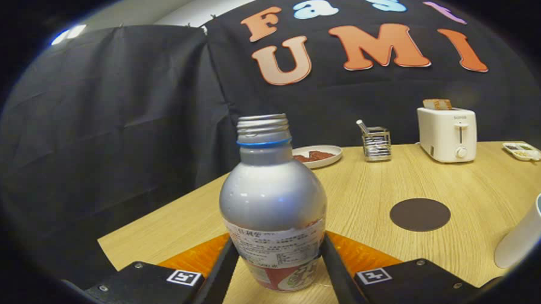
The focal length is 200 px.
What's the distance to the wooden table at (x=377, y=189) from the camera position? -> approx. 34.2cm
Report the depth value at the bottle at (x=273, y=207). -> approx. 9.4cm
Is the distance from the camera to the spot at pixel (x=190, y=42) smaller than the distance from the camera to the spot at pixel (x=131, y=256)? -> no
Depth ordering question: the spot at pixel (x=350, y=224) in front of the spot at pixel (x=208, y=55) relative to the camera? -> yes
If I'm looking through this camera, how far away is the spot at pixel (x=116, y=134)? -> approx. 80.8cm
How far away does the spot at pixel (x=276, y=230) sit from the point where this was shot? -> approx. 9.4cm
camera to the spot at pixel (x=186, y=163) distance pls -> approx. 115.8cm
Determine the distance from the spot at pixel (x=350, y=224) to the bottle at (x=273, y=207). -> approx. 21.6cm
